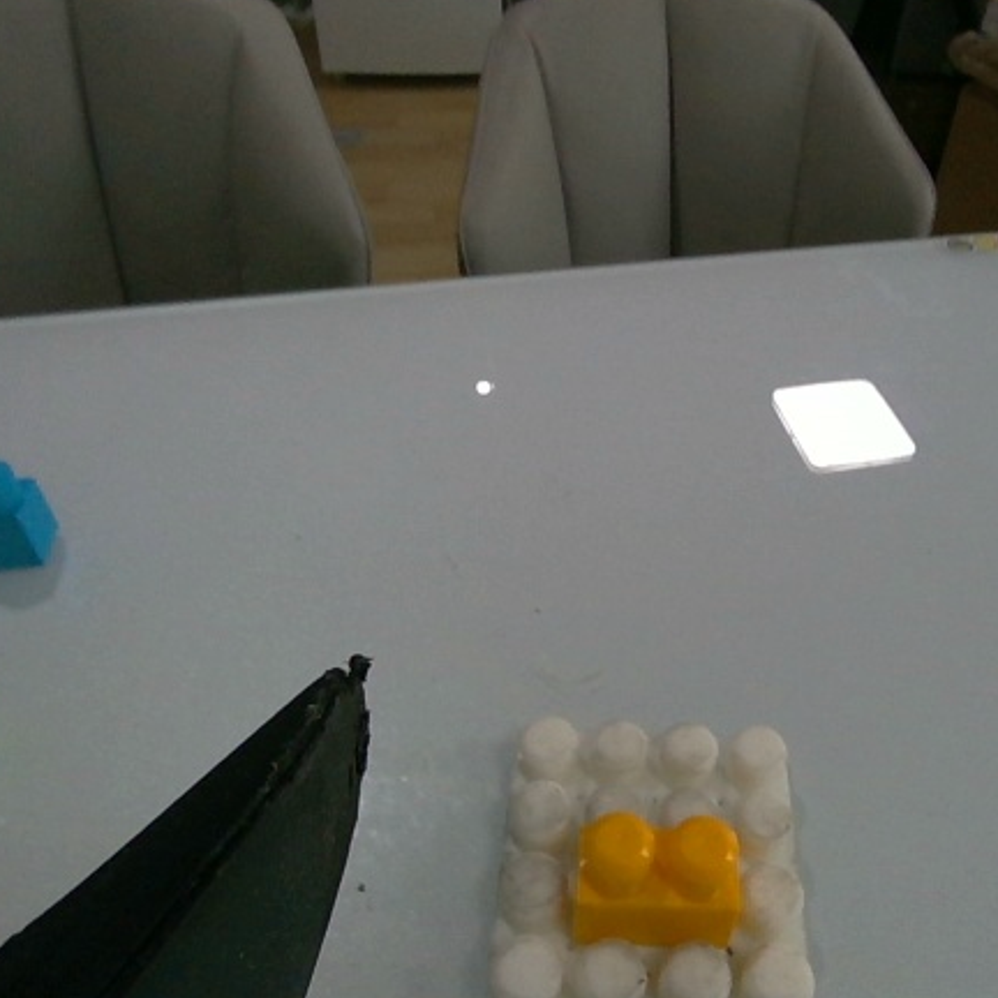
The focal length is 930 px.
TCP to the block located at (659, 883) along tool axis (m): 0.14
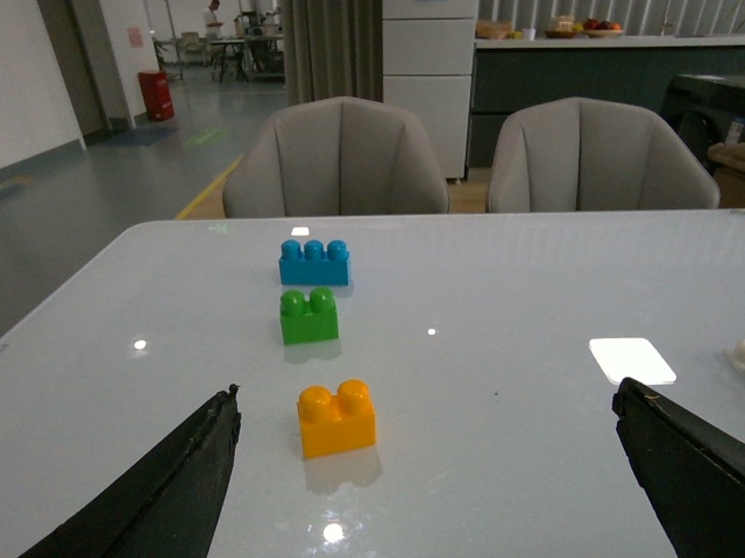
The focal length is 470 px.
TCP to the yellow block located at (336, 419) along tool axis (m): 0.20
